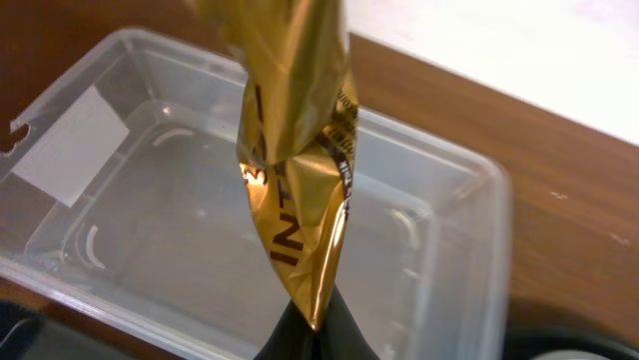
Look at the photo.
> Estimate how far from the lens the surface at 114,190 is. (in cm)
31.5 cm or so.
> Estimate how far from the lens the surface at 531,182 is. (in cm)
38.8 cm or so.
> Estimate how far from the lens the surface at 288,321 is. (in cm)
6.8 cm or so.
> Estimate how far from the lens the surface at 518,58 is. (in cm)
40.7 cm or so.
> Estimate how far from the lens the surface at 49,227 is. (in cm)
28.7 cm or so.
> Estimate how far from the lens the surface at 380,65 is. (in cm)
45.4 cm or so.
